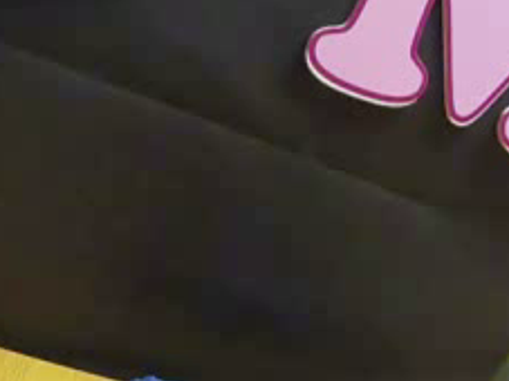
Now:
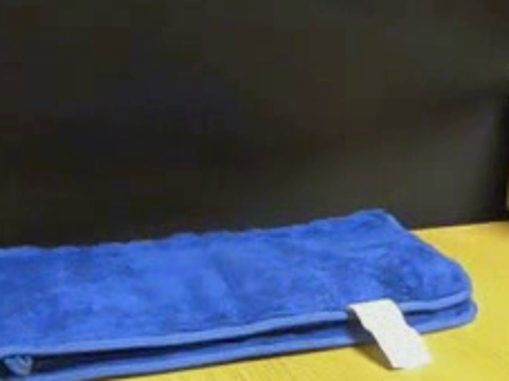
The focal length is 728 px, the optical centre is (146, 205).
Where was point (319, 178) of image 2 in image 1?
out of view
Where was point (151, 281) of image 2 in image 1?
out of view
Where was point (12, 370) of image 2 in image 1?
out of view
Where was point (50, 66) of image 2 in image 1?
[254, 250]
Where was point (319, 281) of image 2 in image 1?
out of view
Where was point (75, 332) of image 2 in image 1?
out of view
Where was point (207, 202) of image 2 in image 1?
out of view
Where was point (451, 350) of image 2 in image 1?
out of view
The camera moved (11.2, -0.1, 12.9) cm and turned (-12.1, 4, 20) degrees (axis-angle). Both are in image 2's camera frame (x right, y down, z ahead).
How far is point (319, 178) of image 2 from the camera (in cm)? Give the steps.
Match in image 1: out of view, so can't triangulate
Estimated depth ≈ 62.3 cm
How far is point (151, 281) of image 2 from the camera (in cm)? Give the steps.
Match in image 1: out of view, so can't triangulate
Estimated depth ≈ 44.9 cm
